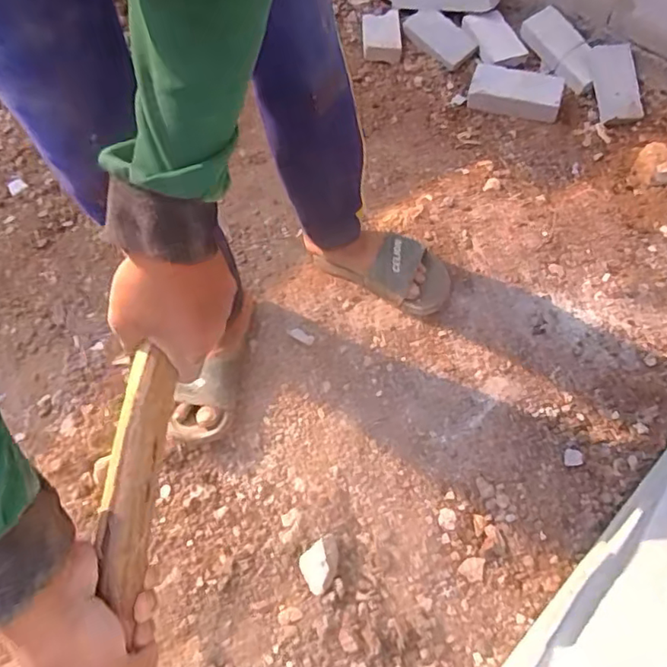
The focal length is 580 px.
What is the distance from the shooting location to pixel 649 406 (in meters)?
0.86

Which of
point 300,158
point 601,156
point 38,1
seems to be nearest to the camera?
point 38,1

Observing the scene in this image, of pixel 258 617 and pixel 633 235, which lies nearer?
pixel 258 617

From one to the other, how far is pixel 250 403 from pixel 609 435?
557mm

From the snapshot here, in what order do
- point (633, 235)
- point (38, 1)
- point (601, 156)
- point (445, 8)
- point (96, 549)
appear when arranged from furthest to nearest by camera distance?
point (445, 8), point (601, 156), point (633, 235), point (38, 1), point (96, 549)

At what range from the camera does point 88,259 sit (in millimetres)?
1243

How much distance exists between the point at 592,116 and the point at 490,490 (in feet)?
3.41

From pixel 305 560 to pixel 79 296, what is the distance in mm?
700

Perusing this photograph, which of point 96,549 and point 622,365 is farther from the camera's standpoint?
point 622,365

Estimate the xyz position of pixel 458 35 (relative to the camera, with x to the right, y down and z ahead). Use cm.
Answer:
(34.9, -83.2, 151.9)

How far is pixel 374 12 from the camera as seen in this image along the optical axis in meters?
1.64

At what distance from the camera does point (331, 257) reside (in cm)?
99.5

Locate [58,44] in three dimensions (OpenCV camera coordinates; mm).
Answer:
(-241, -258, 515)

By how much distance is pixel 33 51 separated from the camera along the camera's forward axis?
51.2 centimetres

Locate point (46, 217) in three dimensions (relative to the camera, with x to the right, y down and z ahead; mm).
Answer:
(-630, -263, 1332)

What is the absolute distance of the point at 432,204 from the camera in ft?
3.56

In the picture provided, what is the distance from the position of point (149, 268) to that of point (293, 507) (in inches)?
21.21

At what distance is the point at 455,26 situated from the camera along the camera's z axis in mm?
1523

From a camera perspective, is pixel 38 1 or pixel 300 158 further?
pixel 300 158

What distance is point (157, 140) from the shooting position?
381 millimetres

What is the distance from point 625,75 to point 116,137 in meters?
1.31

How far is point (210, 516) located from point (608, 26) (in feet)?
4.79

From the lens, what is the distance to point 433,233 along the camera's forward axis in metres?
1.03
